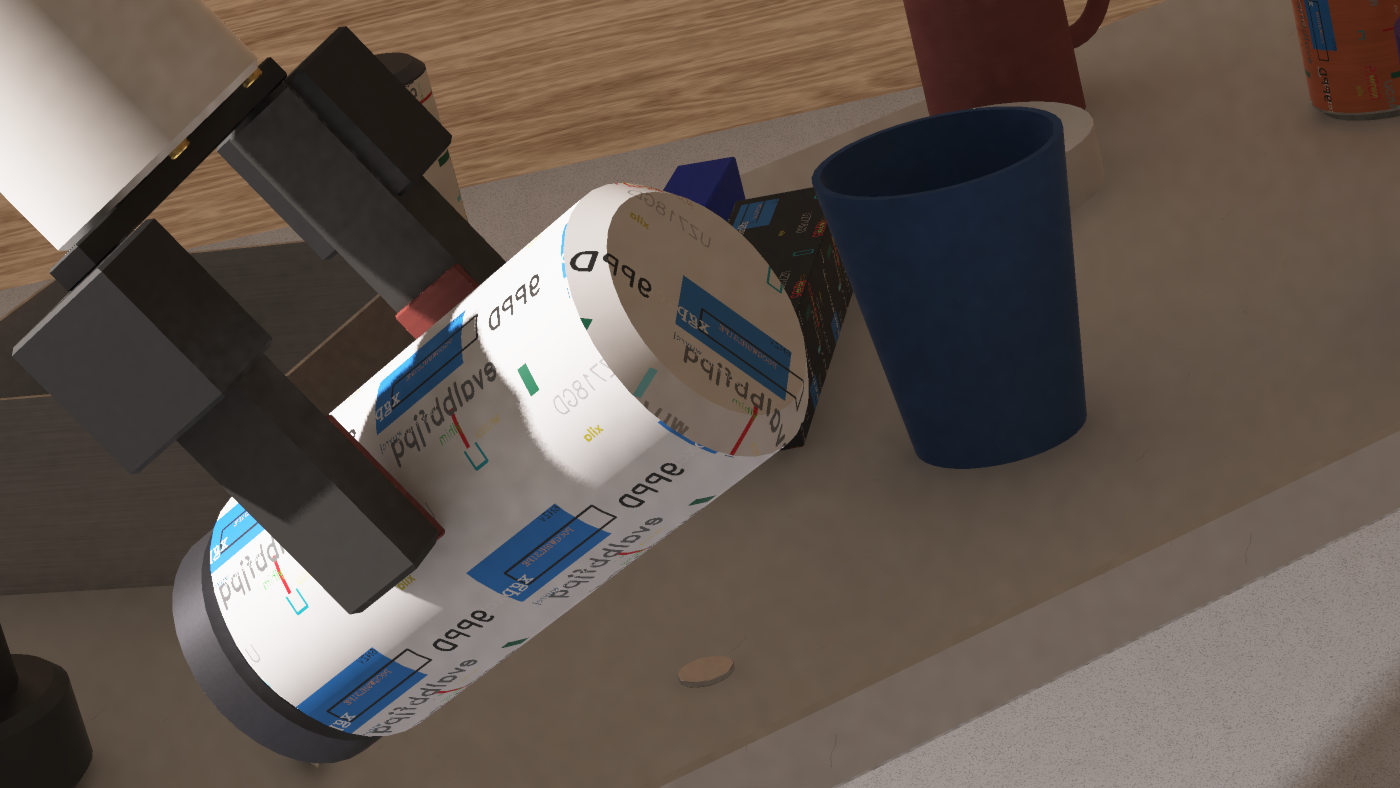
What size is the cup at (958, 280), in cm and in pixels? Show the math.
True size ≈ 12.9 cm
Edges: (931, 116), (989, 466)
Apparent size = √((989 − 931)² + (466 − 116)²) = 355 px
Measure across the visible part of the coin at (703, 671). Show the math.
True size ≈ 1.8 cm
Edges: (678, 678), (733, 664)
Apparent size = √((733 − 678)² + (678 − 664)²) = 57 px
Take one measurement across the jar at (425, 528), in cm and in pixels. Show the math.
True size ≈ 15.5 cm
Edges: (210, 700), (763, 258)
Apparent size = √((763 − 210)² + (700 − 258)²) = 708 px
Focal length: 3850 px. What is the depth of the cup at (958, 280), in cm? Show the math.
Depth = focal length × true size / apparent size = 3850 × 12.9 / 355 = 139.9 cm
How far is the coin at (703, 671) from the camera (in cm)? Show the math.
Depth = focal length × true size / apparent size = 3850 × 1.8 / 57 = 121.6 cm
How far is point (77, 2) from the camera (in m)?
0.766
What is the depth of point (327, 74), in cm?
82.2
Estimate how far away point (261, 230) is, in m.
4.505
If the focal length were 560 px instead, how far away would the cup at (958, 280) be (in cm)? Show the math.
Depth = focal length × true size / apparent size = 560 × 12.9 / 355 = 20.3 cm
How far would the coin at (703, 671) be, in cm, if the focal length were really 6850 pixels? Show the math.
Depth = focal length × true size / apparent size = 6850 × 1.8 / 57 = 216.3 cm
